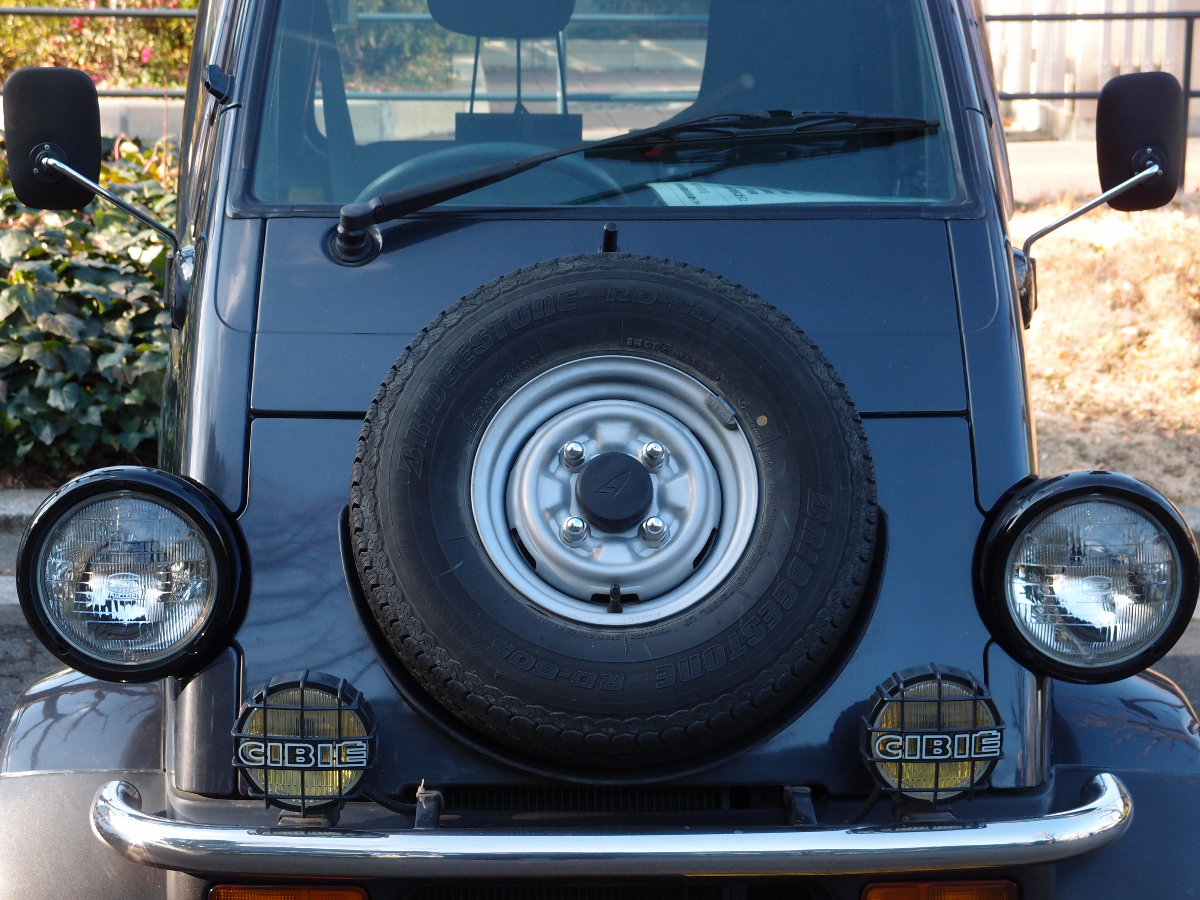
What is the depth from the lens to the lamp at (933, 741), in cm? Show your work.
Opposite edges: (861, 732), (1003, 732)
Actual span across the line of sight ≈ 13.4 cm
Apparent span = 1003 − 861 = 142 px
Focal length ≈ 2660 px
Distance from the camera = focal length × actual span / apparent span = 2660 × 13.4 / 142 = 251.0 cm
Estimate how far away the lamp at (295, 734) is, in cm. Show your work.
Opposite edges: (304, 669), (304, 815)
Actual span across the line of sight ≈ 13.8 cm
Apparent span = 815 − 669 = 146 px
Distance from the camera = focal length × actual span / apparent span = 2660 × 13.8 / 146 = 251.4 cm
